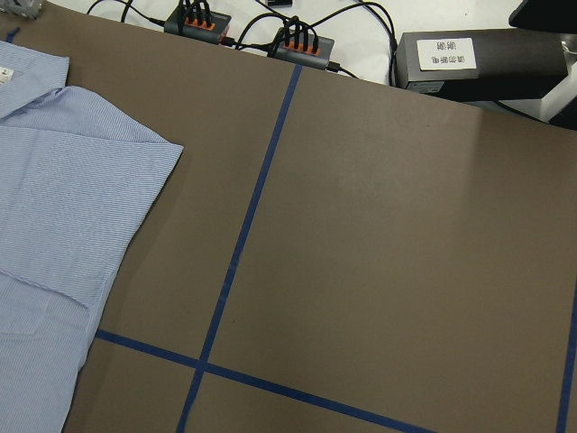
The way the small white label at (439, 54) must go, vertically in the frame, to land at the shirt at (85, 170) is down.
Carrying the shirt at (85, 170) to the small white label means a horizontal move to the right in the frame.
